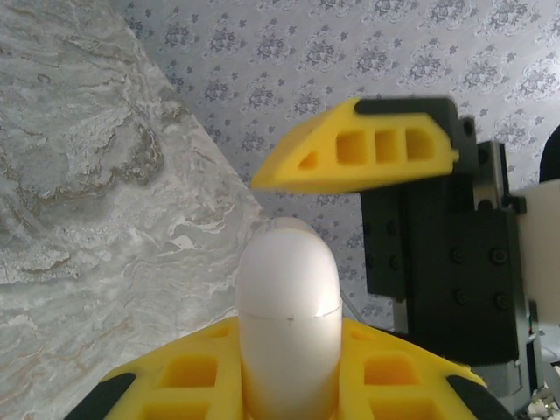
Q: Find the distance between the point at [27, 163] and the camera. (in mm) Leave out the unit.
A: 309
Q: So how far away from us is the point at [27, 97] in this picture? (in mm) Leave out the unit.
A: 340
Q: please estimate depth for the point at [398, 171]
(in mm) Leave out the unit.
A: 110
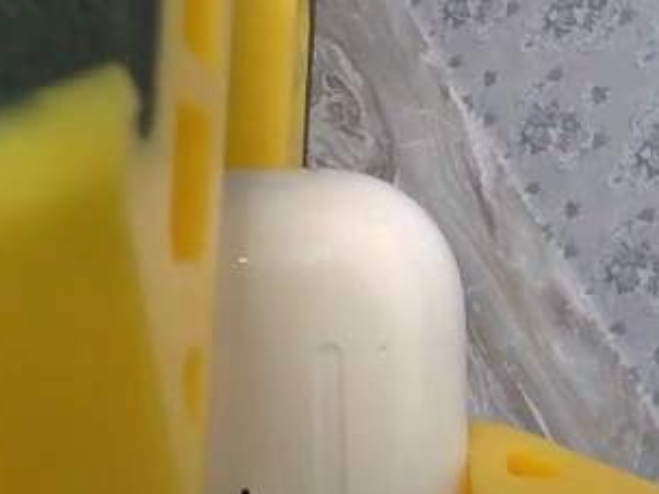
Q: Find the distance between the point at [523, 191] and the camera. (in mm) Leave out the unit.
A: 647
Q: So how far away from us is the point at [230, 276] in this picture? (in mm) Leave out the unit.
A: 70
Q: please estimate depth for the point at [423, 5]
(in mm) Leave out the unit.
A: 679
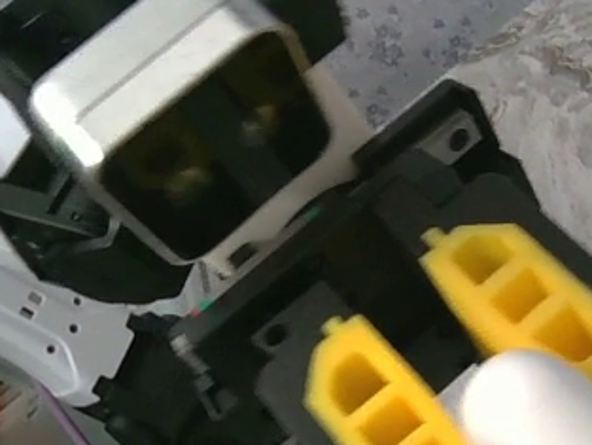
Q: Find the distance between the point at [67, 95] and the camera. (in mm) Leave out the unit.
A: 121
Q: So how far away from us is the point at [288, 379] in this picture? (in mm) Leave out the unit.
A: 151
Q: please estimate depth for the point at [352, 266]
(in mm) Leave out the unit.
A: 166
